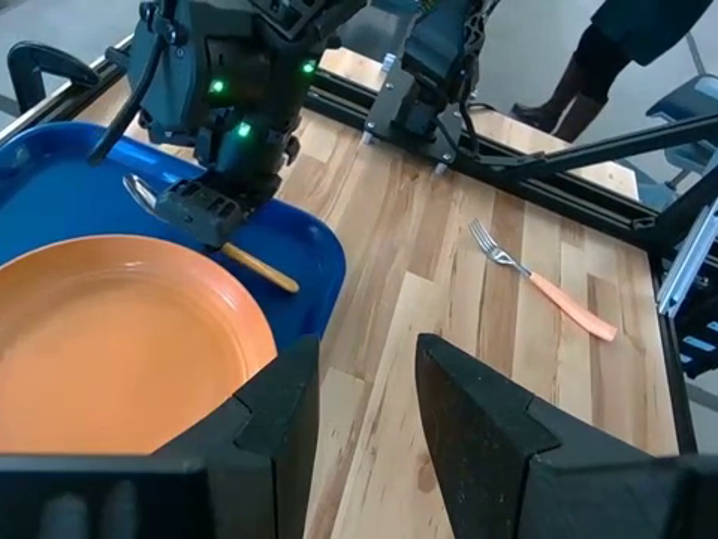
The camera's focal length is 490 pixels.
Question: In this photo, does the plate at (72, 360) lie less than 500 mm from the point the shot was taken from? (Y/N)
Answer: Y

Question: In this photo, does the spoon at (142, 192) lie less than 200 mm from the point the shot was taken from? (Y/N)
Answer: N

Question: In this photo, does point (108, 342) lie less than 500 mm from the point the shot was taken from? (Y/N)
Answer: Y

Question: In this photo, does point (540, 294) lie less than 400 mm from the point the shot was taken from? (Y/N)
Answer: N

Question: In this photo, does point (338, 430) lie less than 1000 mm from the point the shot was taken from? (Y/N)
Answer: Y

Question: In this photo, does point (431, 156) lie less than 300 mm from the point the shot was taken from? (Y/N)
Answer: N

